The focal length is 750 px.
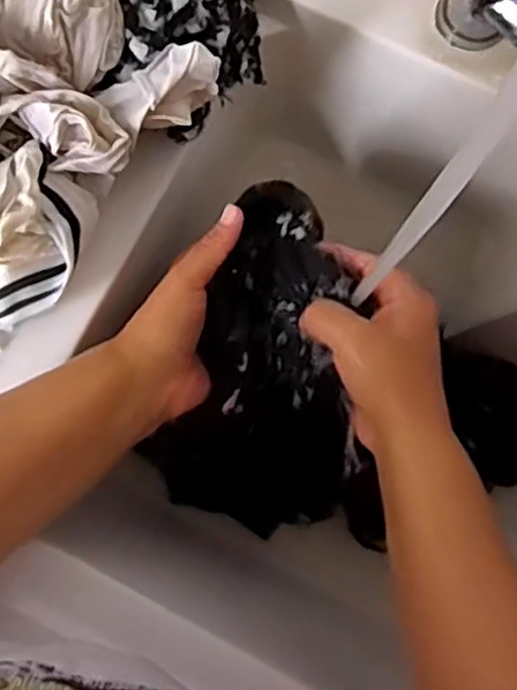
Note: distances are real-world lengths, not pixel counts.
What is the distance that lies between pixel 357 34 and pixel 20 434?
335 mm

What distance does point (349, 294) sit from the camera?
17.13 inches

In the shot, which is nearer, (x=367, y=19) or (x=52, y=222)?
(x=52, y=222)

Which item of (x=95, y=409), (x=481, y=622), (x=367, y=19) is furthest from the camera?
(x=367, y=19)

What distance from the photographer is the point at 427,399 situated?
1.336ft

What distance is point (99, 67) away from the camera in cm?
40.7

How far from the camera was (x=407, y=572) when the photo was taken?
0.406 m

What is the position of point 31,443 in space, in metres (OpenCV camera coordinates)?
(-0.118, 0.050, 0.394)

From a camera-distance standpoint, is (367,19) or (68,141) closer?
(68,141)

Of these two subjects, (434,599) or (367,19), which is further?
(367,19)

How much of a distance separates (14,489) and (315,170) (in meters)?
0.360

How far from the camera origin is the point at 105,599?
488 millimetres

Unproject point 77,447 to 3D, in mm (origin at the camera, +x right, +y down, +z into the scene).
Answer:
(-98, 54, 410)

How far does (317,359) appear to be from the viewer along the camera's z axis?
0.435m

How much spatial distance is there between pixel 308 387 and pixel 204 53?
206 millimetres

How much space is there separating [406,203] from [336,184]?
60mm

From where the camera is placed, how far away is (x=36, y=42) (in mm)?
390

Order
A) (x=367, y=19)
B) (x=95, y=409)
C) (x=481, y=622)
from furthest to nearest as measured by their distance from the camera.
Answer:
(x=367, y=19)
(x=95, y=409)
(x=481, y=622)

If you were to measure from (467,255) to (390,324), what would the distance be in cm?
23.3

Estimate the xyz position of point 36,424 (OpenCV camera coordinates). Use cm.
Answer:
(-11.7, 4.0, 39.8)

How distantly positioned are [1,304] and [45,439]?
93 mm

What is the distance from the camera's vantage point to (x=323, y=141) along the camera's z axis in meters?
0.591

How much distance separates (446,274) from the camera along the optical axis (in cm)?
63.0
